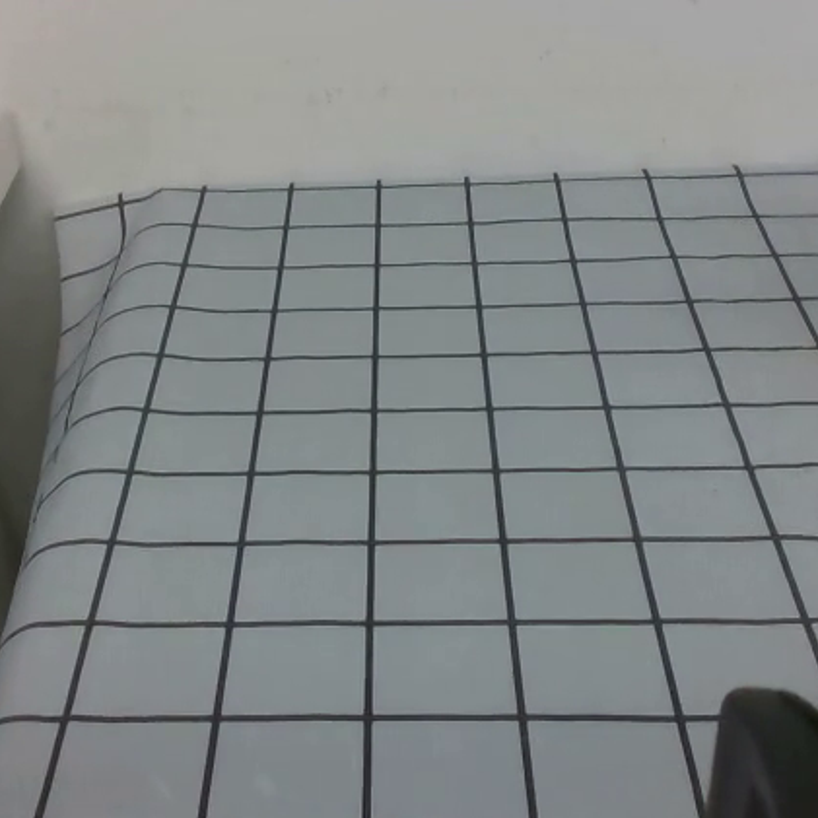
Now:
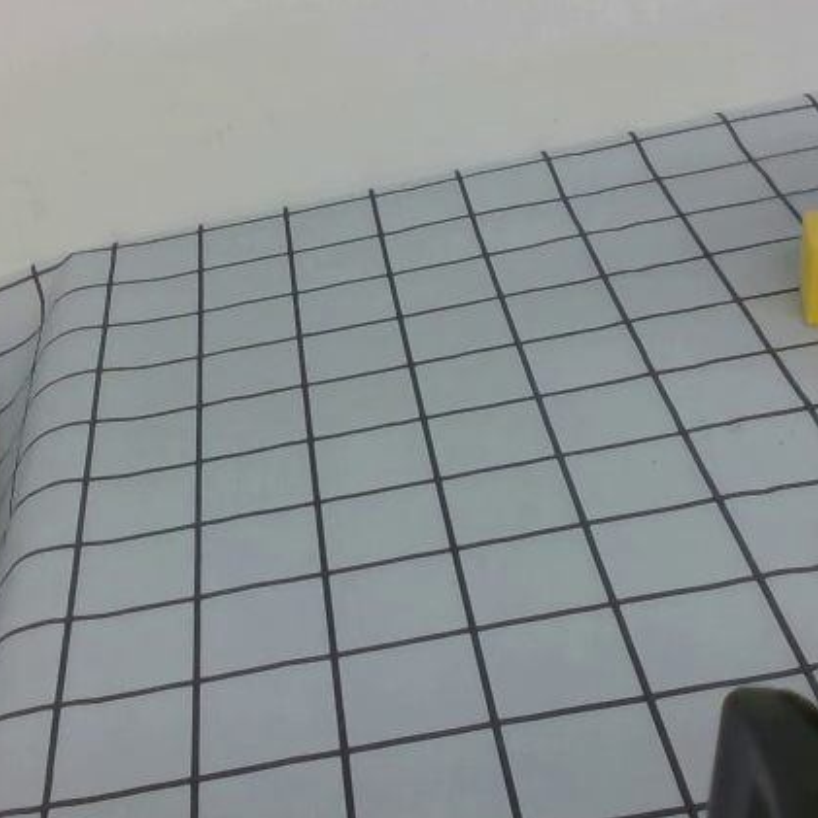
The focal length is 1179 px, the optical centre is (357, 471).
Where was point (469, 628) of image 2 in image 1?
[508, 620]
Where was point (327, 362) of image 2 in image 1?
[400, 338]
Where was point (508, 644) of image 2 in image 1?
[545, 642]
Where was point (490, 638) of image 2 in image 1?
[528, 634]
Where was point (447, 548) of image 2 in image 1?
[496, 539]
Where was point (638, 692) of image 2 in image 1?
[669, 712]
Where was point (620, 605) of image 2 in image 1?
[663, 624]
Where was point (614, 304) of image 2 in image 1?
[697, 330]
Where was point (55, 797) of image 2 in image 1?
[76, 711]
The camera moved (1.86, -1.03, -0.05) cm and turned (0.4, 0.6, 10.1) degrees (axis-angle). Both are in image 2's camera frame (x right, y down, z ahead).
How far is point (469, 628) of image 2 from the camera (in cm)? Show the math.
Same point in image 1: (508, 620)
Lens distortion: small
With the camera's turn undone = (508, 620) rotated by (-0.4, -0.6, -10.1) degrees = (520, 600)
Parallax in x = 520 - 469 = 51 px
Pixels from centre = 520 - 357 = 163 px
Depth = (focal length × move right - pixels from centre × move ahead) / parallax = (1179 × 1.86 - 163 × (-0.05)) / 51 = (2192.94 - (-8.15)) / 51 = 2201.09 / 51 = 43.2 cm
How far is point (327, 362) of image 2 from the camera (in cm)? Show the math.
Same point in image 1: (400, 338)
Lens distortion: small
With the camera's turn undone = (400, 338) rotated by (-0.4, -0.6, -10.1) degrees = (364, 342)
Parallax in x = 364 - 327 = 37 px
Pixels from centre = 364 - 357 = 7 px
Depth = (focal length × move right - pixels from centre × move ahead) / parallax = (1179 × 1.86 - 7 × (-0.05)) / 37 = (2192.94 - (-0.35)) / 37 = 2193.29 / 37 = 59.3 cm
